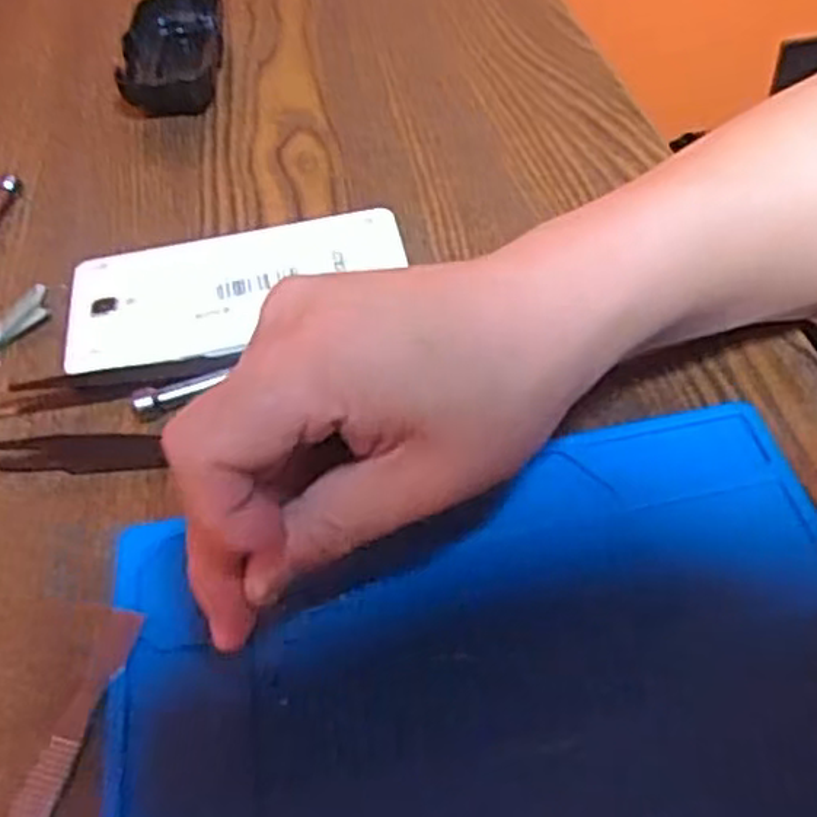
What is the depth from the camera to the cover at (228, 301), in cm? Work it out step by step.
Edge pixels: (67, 323), (407, 263)
Real span across the view: about 15.0 cm
Apparent span = sqrt((407 - 67)^2 + (323 - 263)^2) = 345 px
Focal length: about 940 px
Distance = focal length * real span / apparent span = 940 * 15.0 / 345 = 40.9 cm
